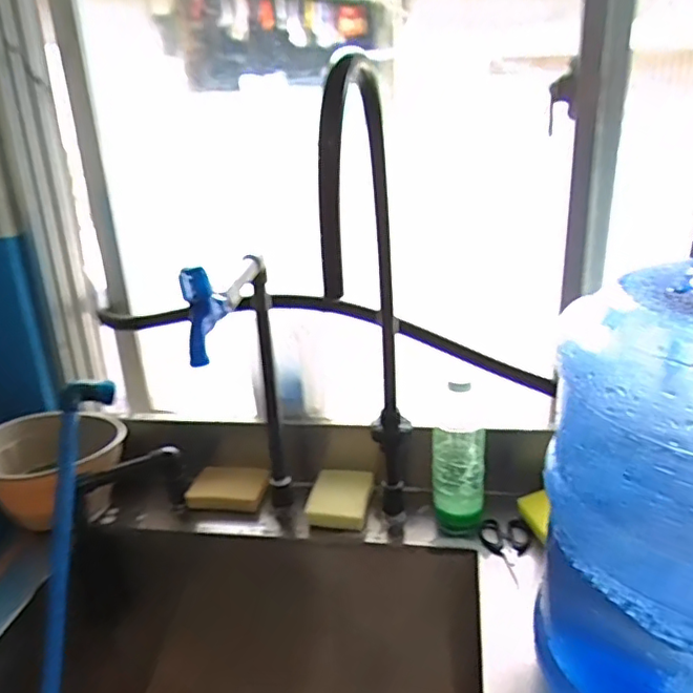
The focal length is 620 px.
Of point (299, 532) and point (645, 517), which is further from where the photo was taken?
point (299, 532)

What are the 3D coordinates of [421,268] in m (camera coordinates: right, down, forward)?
(0.154, -0.161, 1.283)

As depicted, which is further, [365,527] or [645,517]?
[365,527]

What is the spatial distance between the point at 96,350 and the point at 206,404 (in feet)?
0.67

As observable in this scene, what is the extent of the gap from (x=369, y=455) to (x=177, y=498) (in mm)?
272

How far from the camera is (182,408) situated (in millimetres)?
1032

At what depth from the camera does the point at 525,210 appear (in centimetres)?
97.0

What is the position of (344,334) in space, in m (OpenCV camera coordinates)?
(-0.002, -0.018, 0.915)

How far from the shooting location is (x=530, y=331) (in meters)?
1.16

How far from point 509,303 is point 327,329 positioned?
408 millimetres

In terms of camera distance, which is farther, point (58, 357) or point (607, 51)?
point (58, 357)

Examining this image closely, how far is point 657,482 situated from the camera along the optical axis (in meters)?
0.40

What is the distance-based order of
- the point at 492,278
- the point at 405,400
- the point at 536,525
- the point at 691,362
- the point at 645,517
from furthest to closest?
the point at 492,278 → the point at 405,400 → the point at 536,525 → the point at 645,517 → the point at 691,362

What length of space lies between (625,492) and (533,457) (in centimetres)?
41.4

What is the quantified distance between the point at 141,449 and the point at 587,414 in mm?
671

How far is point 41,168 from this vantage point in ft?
2.91

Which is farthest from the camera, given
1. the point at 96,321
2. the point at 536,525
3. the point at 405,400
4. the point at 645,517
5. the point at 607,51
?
the point at 96,321

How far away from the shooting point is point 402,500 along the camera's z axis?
32.56 inches

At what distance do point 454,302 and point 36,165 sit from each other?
0.78 metres

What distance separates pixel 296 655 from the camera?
3.025ft

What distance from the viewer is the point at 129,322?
0.96m

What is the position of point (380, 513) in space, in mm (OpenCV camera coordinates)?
(46, 224, 837)

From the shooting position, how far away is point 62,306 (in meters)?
0.94
